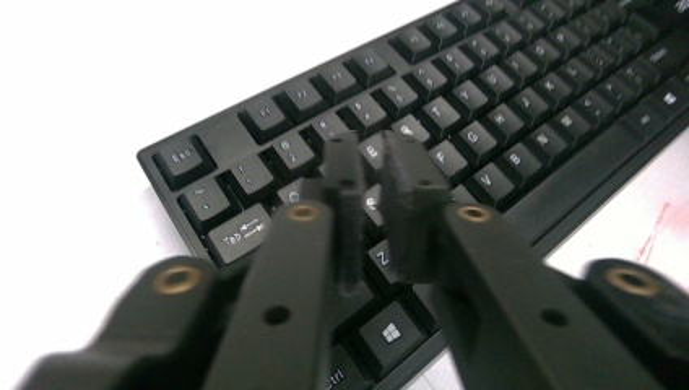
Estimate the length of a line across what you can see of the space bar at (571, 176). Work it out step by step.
Actual span ~ 1.6 cm
Edges: (563, 166), (587, 195)
Apparent span = sqrt((587 - 563)**2 + (195 - 166)**2) = 38 px
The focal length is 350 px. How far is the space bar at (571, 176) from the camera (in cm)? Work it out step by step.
Depth = focal length * actual span / apparent span = 350 * 1.6 / 38 = 14.7 cm
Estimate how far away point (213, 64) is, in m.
0.18
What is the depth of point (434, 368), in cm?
13.0
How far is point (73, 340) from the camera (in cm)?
12.3
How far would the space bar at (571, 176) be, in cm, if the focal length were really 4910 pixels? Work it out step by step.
Depth = focal length * actual span / apparent span = 4910 * 1.6 / 38 = 206.7 cm
